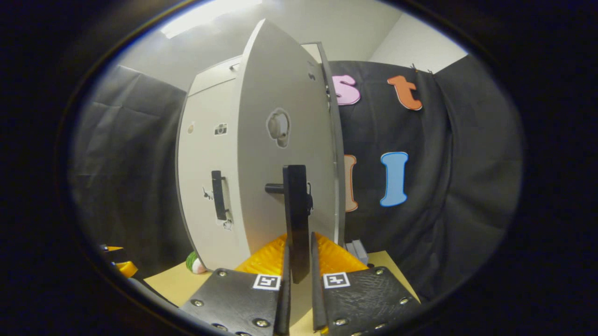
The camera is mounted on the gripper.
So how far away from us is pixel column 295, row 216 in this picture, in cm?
About 12.1 centimeters from the camera.
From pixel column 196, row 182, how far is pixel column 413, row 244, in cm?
roughly 124.6 centimeters
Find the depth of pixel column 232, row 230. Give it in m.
Roughly 0.372 meters from the viewpoint.
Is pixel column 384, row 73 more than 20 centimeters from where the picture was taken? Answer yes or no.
Yes.
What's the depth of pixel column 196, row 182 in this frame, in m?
I'd say 0.382 meters.
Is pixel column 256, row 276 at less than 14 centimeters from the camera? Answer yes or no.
Yes.
